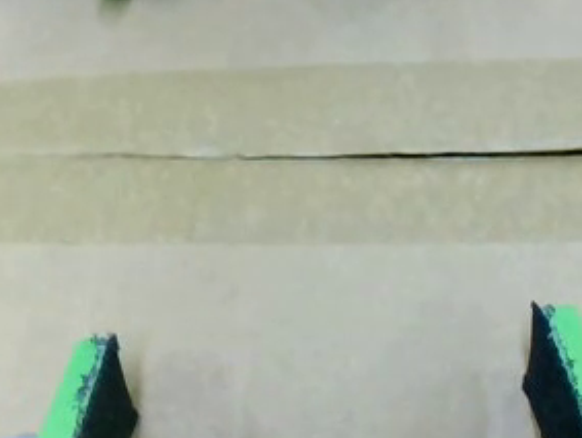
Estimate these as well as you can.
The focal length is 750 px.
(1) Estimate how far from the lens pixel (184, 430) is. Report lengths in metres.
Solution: 0.157
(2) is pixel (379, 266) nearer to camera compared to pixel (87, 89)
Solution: yes
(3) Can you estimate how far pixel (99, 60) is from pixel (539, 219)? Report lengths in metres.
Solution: 0.122
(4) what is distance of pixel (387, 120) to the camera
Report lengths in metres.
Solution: 0.181
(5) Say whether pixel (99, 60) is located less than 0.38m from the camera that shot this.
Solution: yes
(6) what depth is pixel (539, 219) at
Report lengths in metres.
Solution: 0.166
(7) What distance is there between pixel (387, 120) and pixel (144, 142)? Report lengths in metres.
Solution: 0.061
